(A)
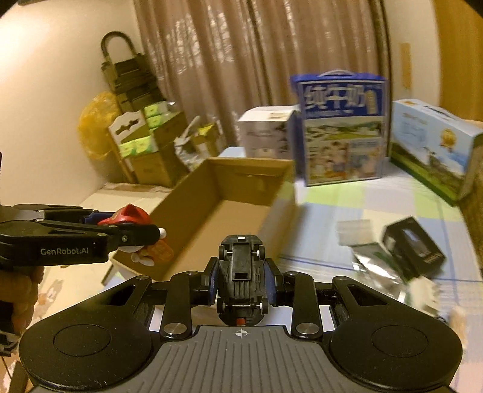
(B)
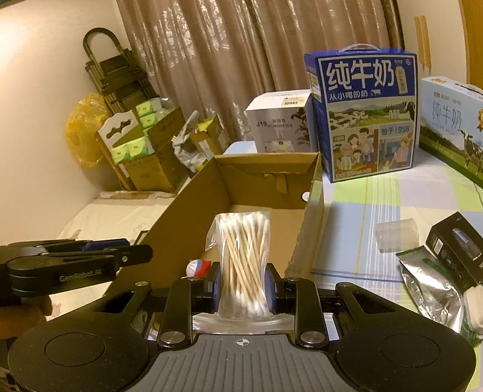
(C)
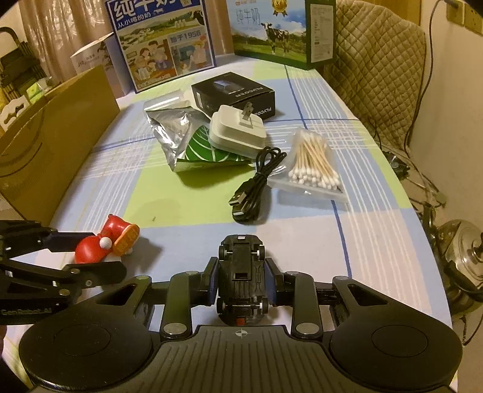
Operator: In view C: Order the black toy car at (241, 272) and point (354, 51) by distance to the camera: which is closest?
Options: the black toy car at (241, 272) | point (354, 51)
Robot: the black toy car at (241, 272)
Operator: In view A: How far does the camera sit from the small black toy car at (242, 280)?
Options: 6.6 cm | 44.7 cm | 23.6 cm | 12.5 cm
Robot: 12.5 cm
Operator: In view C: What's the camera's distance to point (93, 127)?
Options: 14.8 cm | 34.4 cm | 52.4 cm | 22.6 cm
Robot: 34.4 cm
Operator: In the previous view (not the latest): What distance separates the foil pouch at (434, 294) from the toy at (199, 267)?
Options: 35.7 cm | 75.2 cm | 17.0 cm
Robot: 35.7 cm
